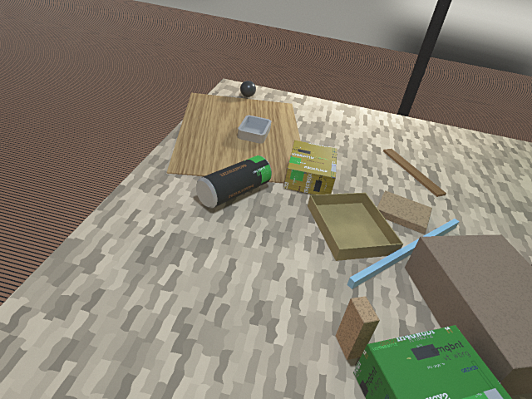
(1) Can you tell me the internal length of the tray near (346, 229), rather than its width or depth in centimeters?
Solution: 13
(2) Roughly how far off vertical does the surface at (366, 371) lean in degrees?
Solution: 0
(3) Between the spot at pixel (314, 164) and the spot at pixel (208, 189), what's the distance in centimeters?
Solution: 21
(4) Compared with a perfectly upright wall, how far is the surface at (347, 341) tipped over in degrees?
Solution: 0
